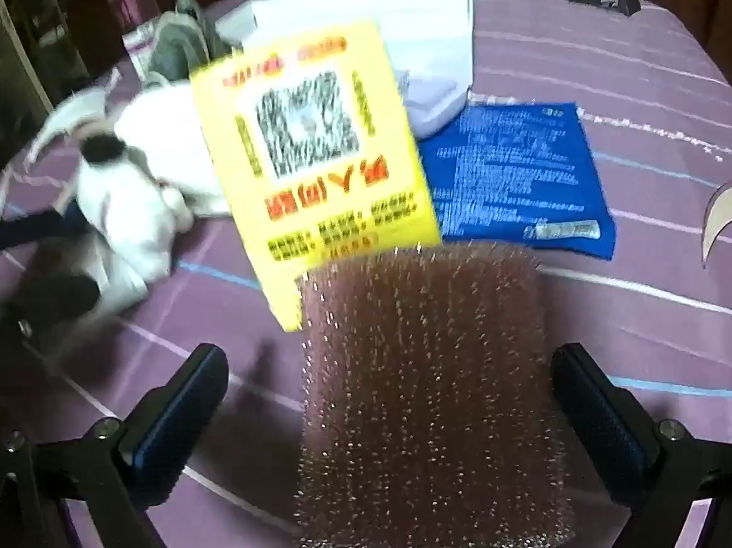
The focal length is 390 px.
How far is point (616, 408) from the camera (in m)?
0.071
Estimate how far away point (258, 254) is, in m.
0.131
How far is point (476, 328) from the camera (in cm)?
10.7
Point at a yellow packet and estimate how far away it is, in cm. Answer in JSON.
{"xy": [303, 120], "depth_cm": 12.2}
